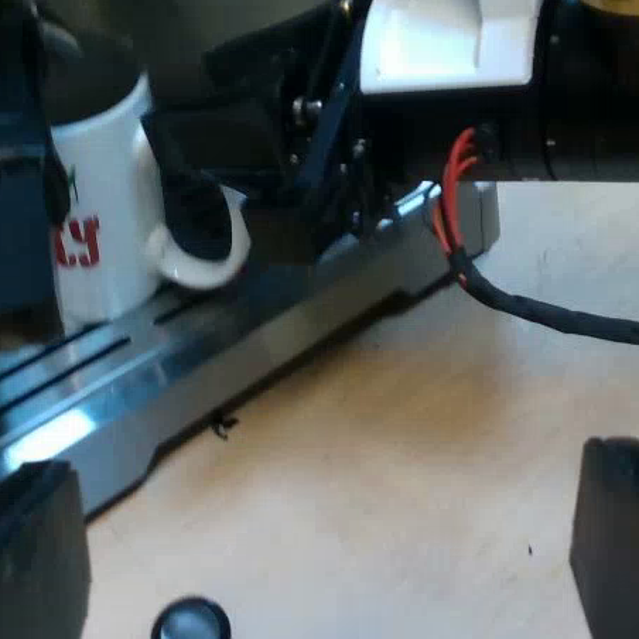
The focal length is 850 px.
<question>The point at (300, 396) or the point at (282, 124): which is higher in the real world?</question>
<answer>point at (282, 124)</answer>
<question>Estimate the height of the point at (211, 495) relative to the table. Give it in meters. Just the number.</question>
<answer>0.000</answer>
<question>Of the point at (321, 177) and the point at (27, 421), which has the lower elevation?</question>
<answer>point at (27, 421)</answer>
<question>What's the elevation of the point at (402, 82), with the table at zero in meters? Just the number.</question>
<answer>0.194</answer>
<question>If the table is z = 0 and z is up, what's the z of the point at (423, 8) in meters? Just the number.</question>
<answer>0.208</answer>
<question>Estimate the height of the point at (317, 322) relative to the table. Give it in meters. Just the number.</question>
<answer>0.033</answer>
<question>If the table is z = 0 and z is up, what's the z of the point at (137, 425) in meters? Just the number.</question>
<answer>0.042</answer>
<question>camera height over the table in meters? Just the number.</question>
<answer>0.321</answer>
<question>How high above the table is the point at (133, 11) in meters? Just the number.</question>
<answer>0.139</answer>
